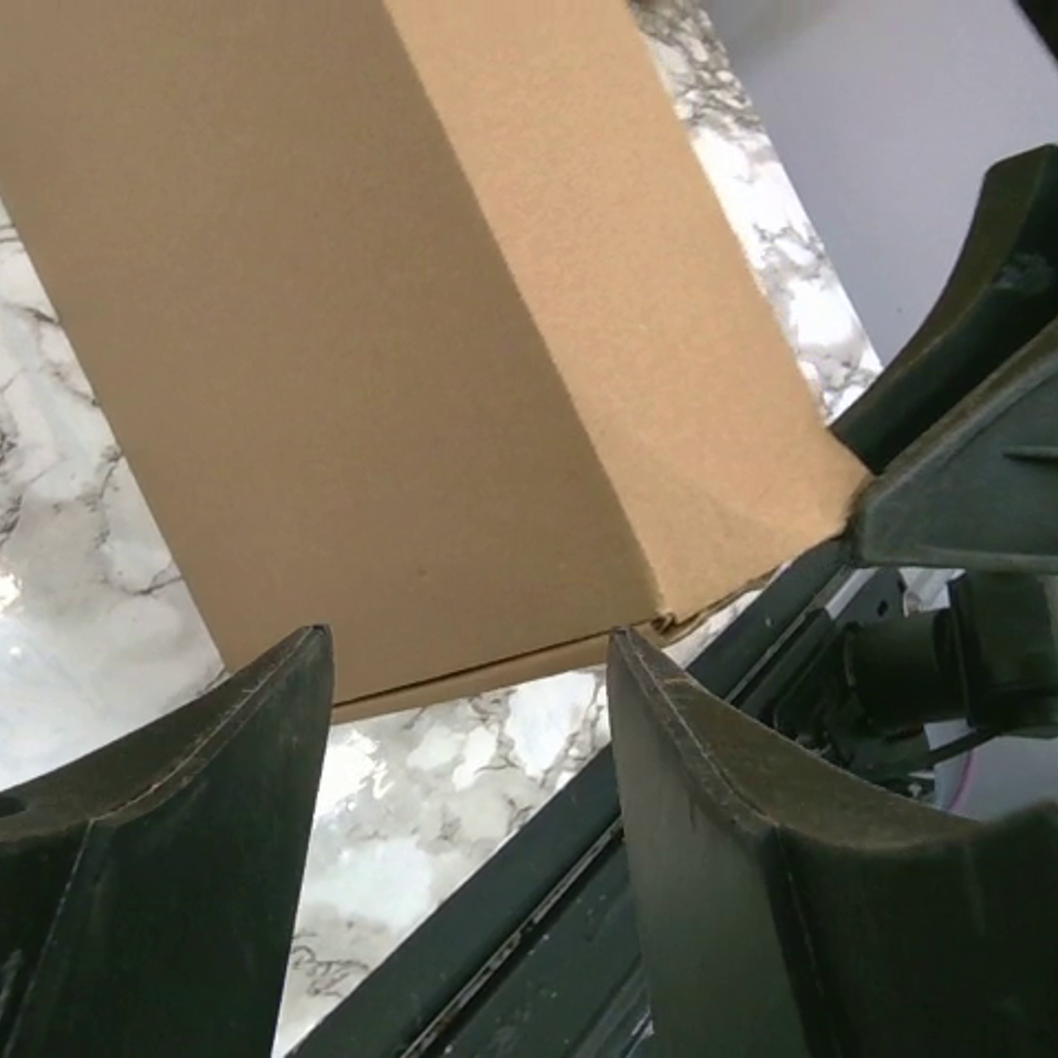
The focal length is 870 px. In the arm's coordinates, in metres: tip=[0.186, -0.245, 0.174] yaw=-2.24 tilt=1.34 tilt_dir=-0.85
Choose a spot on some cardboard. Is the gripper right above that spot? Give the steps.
Cardboard: at (417, 318)
Where the gripper would land: (165, 761)
Gap right in the picture ≈ -0.010 m, after correcting for the viewing angle (in raw pixels, the point is right of the landing spot)
Gap up in the picture ≈ 0.067 m
Picture right, in the arm's axes = (cos(yaw), sin(yaw)) = (cos(-2.24), sin(-2.24)) = (-0.620, -0.784)
Picture up, in the arm's axes = (-sin(yaw), cos(yaw)) = (0.784, -0.620)
Move = gap right × picture right + gap up × picture up = -0.010 × (-0.620, -0.784) + 0.067 × (0.784, -0.620) = (0.059, -0.034) m
New position = tip + move = (0.186, -0.245) + (0.059, -0.034) = (0.245, -0.279) m
Distance to move = √(0.059² + (-0.034)²) = 0.068 m
Lined up (within 0.02 m)? 0.068 ≥ 0.02, so no
